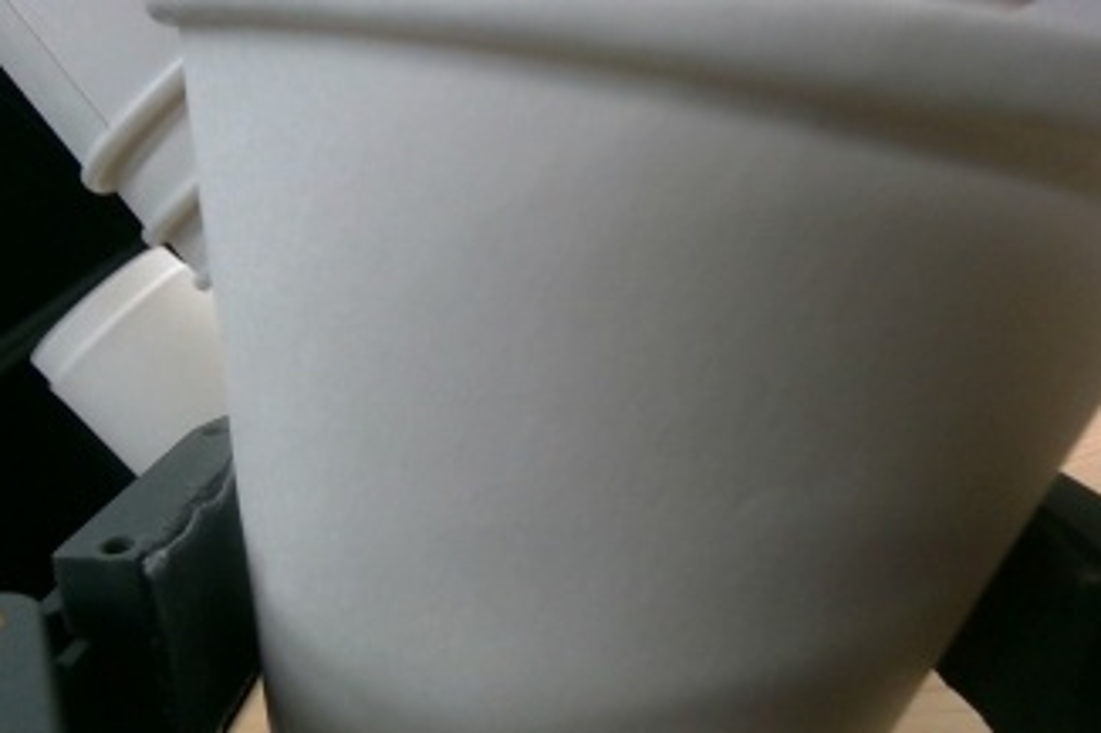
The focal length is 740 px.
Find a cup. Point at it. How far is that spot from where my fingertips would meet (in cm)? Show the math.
Where the fingertips would meet: pixel (576, 447), depth ≈ 11.2 cm
Cup: pixel (650, 420), depth ≈ 5.0 cm
Ahead = object depth − fingertip depth = 5.0 − 11.2 = -6.2 cm
Right of the fingertips ≈ 0.0 cm
Down from the fingertips ≈ -0.5 cm
Total distance = √(ahead² + right² + down²) = √((-6.2)² + 0.0² + (-0.5)²) = 6.2 cm
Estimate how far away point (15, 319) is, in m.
1.08
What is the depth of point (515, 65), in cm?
4.3
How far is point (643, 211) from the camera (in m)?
0.04
